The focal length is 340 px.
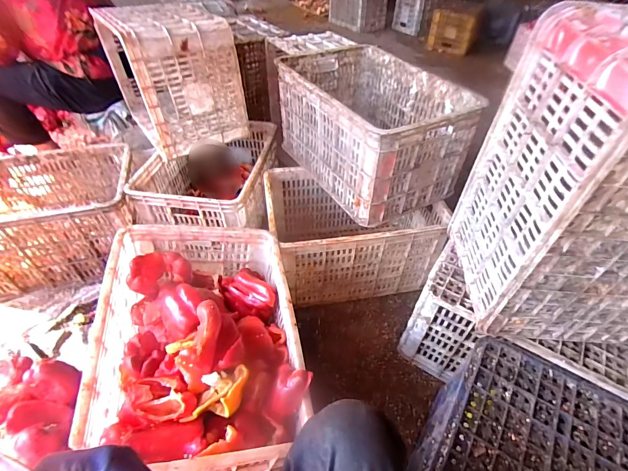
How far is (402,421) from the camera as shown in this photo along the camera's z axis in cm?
82.2

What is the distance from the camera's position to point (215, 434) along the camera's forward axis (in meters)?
0.561

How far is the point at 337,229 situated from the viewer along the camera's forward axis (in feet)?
4.374

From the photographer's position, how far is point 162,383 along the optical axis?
61.4cm

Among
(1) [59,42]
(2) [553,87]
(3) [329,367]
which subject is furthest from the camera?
(1) [59,42]

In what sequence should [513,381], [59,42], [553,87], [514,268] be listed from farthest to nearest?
[59,42] → [513,381] → [514,268] → [553,87]

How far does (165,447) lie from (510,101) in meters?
0.829

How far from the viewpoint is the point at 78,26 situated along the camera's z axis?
48.63 inches

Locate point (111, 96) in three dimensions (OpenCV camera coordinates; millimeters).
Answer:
(-768, -525, 1369)

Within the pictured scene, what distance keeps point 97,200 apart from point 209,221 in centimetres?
58.2

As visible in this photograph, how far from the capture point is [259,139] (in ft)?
4.510

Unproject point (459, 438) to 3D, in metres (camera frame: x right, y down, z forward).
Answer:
(0.247, 0.345, 0.542)

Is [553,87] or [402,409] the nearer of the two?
[553,87]

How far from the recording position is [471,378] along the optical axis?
61.4 cm

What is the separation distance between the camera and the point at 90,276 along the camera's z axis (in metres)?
1.133

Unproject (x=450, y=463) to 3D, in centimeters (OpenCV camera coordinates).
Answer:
(22.3, 37.1, 51.7)

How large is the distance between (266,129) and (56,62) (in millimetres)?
744

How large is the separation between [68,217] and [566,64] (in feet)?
3.799

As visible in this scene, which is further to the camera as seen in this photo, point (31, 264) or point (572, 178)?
point (31, 264)

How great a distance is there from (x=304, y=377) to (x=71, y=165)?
1150 millimetres

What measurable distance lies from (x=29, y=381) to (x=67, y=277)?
0.383m

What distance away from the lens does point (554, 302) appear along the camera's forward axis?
58.1 cm

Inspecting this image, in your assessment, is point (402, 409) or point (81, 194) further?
point (81, 194)
